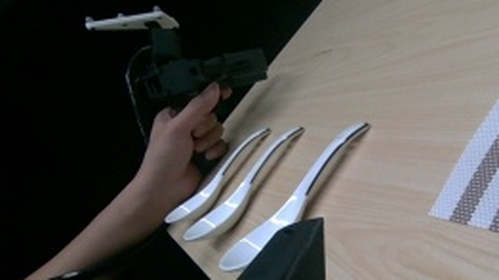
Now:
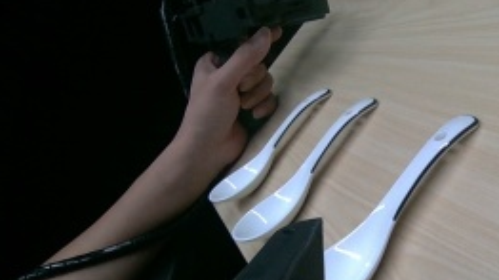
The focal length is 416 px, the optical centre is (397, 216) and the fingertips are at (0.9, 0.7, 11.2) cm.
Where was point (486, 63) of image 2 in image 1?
[377, 89]
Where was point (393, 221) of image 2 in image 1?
[304, 200]
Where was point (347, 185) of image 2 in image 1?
[278, 189]
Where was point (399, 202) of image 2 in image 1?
[308, 186]
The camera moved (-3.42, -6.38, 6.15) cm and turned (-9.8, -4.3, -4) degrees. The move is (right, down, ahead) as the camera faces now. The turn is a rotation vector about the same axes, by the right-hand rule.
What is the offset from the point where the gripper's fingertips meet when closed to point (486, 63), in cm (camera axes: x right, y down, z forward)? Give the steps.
In image 1: (377, 89)
Lens distortion: small
Corrected for the turn = (377, 89) rotated by (9.8, 4.3, 4) degrees = (420, 6)
Parallax in x = 420 - 486 = -66 px
Pixels from centre = 420 - 397 = 23 px
Depth = (focal length * move right - pixels from centre * move ahead) / parallax = (416 * (-3.42) - 23 * 6.15) / (-66) = (-1422.72 - 141.45) / (-66) = -1564.17 / (-66) = 23.7 cm
Right of the camera = (x - centre x) * depth / focal length = (486 - 397) * 23.7 / 416 = 5.1 cm
Down from the camera = (y - centre y) * depth / focal length = (63 - 216) * 23.7 / 416 = -8.7 cm
From the fingertips = (right, down, depth) - fingertips = (5.1, -8.7, 23.7) - (0.9, 0.7, 11.2) = (4.2, -9.4, 12.5) cm
Between the fingers? no
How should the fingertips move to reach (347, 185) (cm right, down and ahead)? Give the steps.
In image 1: (278, 189)
Lens distortion: small
Corrected for the turn = (278, 189) rotated by (9.8, 4.3, 4) degrees = (313, 110)
Parallax in y = 110 - 185 = -75 px
Pixels from centre = 110 - 216 = -106 px
Depth = (focal length * move down - pixels from centre * move ahead) / parallax = (416 * (-6.38) - (-106) * 6.15) / (-75) = (-2654.08 - (-651.9)) / (-75) = -2002.18 / (-75) = 26.7 cm
Right of the camera = (x - centre x) * depth / focal length = (347 - 397) * 26.7 / 416 = -3.2 cm
Down from the camera = (y - centre y) * depth / focal length = (185 - 216) * 26.7 / 416 = -2.0 cm
From the fingertips = (right, down, depth) - fingertips = (-3.2, -2.0, 26.7) - (0.9, 0.7, 11.2) = (-4.1, -2.7, 15.5) cm
Between the fingers? no
